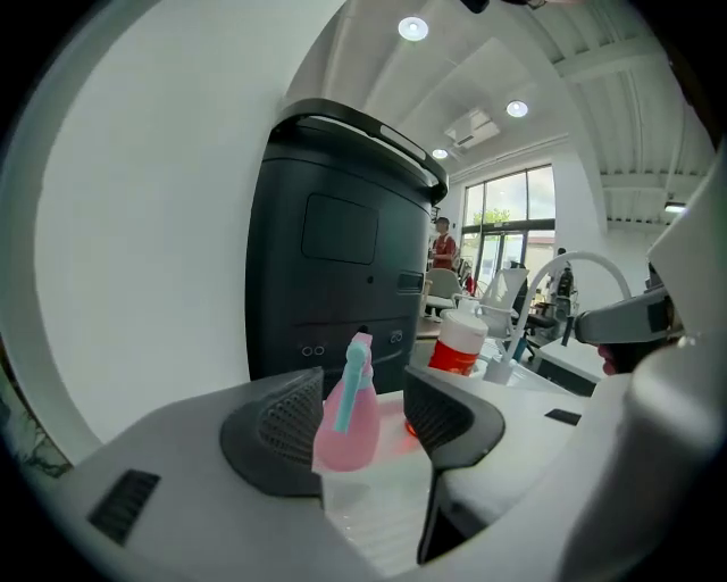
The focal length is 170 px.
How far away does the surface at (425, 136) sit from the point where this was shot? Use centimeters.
441.8cm
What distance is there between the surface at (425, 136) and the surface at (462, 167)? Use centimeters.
168.4cm
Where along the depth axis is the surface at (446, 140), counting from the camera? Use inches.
166.0in
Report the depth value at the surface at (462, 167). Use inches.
189.5in
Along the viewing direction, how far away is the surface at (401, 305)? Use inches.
18.3in
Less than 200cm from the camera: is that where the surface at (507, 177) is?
nope
